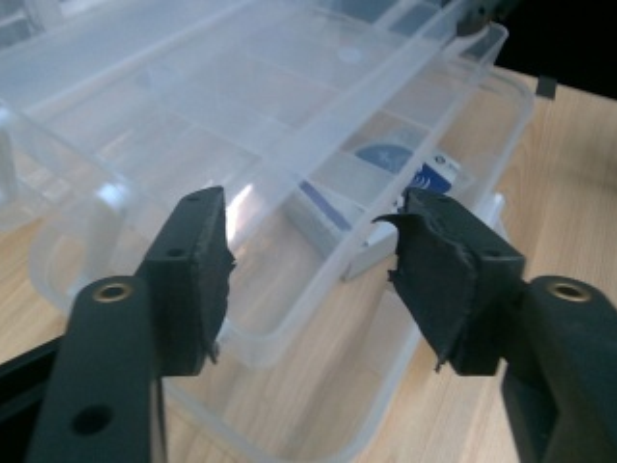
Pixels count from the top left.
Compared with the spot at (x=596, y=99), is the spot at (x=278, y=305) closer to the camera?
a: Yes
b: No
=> a
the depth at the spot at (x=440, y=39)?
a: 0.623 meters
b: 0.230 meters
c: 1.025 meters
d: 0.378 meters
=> b
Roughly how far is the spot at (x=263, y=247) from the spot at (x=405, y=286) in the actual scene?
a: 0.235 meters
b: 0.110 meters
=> a
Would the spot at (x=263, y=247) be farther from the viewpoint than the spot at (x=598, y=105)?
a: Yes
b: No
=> b
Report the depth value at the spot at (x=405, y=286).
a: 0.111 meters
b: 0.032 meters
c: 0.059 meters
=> a
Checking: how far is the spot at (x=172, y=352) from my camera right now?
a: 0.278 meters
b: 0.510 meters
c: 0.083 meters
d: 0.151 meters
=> c
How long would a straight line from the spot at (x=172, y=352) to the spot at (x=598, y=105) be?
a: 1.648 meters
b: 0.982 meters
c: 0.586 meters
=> c
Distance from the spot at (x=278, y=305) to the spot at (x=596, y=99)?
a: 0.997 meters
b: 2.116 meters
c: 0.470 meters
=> c
